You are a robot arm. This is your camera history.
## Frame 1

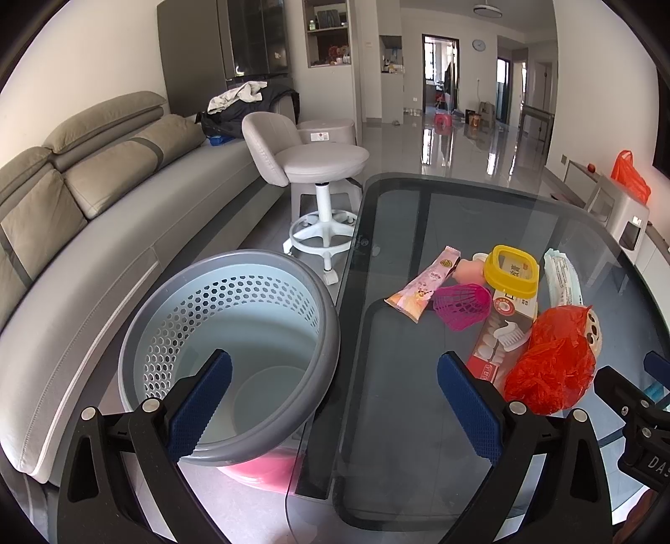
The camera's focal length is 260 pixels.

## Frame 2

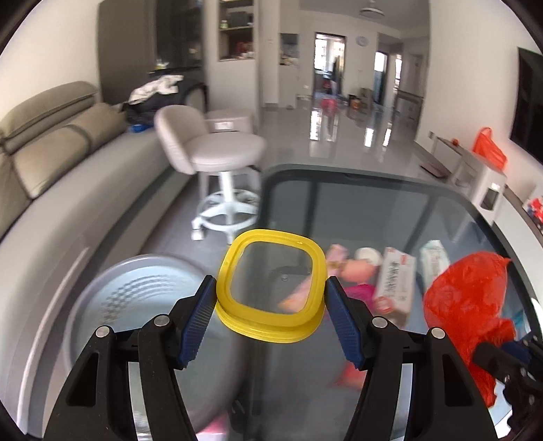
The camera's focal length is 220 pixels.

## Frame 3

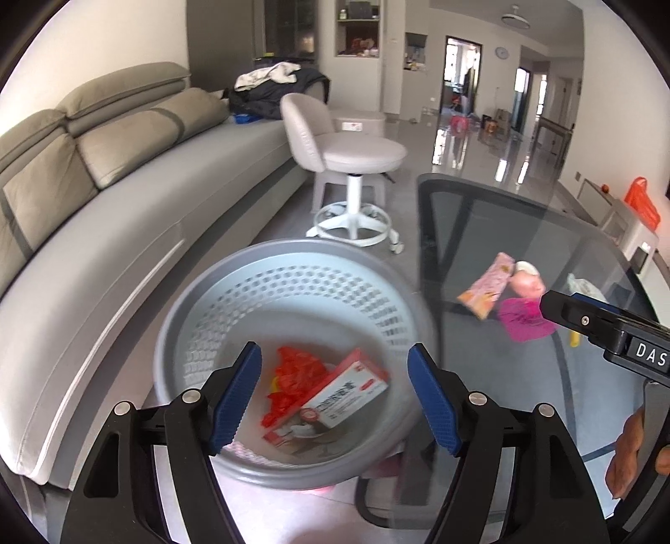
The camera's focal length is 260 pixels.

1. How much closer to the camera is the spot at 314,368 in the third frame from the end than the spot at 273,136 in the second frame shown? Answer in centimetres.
216.2 centimetres
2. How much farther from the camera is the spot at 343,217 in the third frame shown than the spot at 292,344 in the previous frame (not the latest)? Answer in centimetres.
68.3 centimetres
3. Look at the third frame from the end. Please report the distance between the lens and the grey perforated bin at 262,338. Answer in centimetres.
40.0 centimetres
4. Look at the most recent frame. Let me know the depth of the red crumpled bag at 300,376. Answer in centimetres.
34.1 centimetres
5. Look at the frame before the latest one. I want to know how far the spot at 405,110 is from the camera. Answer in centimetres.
391.6 centimetres
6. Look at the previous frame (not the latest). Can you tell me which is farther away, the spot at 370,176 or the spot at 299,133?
the spot at 299,133
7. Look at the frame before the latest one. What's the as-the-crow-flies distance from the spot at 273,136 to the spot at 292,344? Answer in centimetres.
241.6 centimetres
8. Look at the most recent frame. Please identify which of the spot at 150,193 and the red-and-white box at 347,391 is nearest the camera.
the red-and-white box at 347,391
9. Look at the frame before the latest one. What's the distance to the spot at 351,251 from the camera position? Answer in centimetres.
33.9 centimetres
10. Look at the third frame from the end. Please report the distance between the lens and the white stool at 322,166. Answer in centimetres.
67.2 centimetres
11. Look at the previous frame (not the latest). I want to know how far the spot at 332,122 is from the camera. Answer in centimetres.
306.7 centimetres
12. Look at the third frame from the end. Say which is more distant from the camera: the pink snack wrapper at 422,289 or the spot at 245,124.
the spot at 245,124
